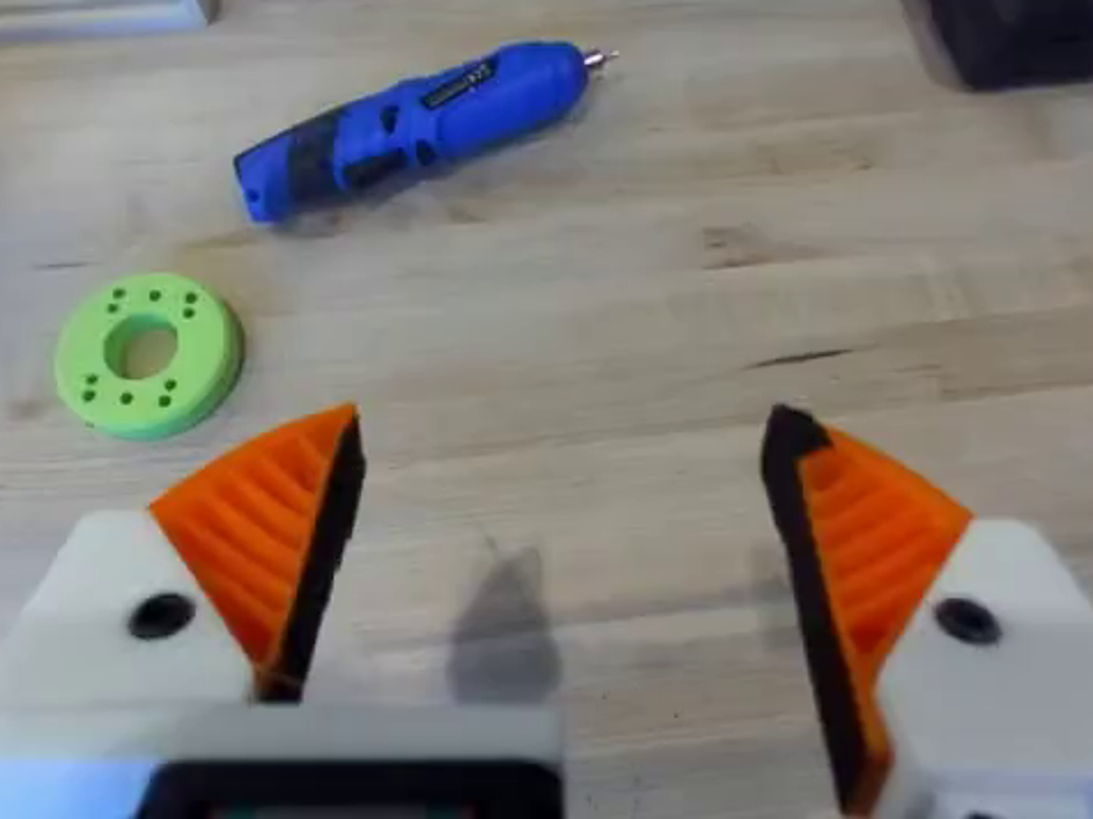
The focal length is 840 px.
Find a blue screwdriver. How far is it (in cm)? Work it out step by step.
Pixel: (410, 129)
Edge pixels: (242, 194), (613, 56)
Apparent size = √((613 - 242)² + (194 - 56)²) = 396 px
Real size ≈ 22.7 cm
Depth = focal length · real size / apparent size = 840 · 22.7 / 396 = 48.2 cm
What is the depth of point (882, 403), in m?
0.438
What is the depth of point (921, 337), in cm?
45.2
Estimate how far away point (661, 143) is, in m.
0.496
